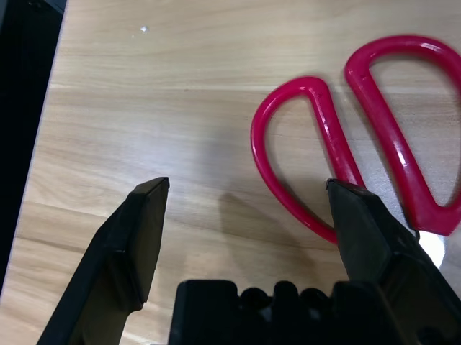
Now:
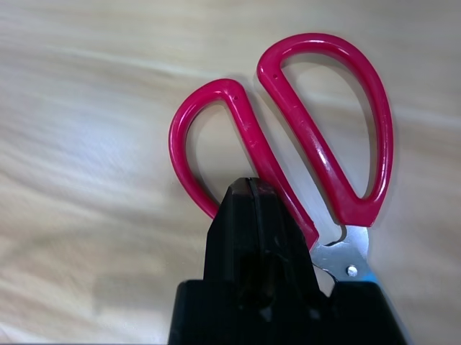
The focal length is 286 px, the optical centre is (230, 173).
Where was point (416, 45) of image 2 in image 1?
out of view
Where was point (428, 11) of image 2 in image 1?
out of view
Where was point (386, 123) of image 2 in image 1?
out of view
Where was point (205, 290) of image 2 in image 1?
on the gripper
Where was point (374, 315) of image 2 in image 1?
on the gripper
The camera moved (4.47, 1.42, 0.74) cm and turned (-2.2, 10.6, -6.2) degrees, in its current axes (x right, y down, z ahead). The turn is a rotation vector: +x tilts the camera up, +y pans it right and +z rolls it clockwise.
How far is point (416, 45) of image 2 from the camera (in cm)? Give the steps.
Match in image 1: out of view, so can't triangulate
Depth by eye ≈ 11.9 cm
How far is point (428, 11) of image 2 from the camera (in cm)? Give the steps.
Match in image 1: out of view, so can't triangulate
Depth by eye ≈ 12.0 cm
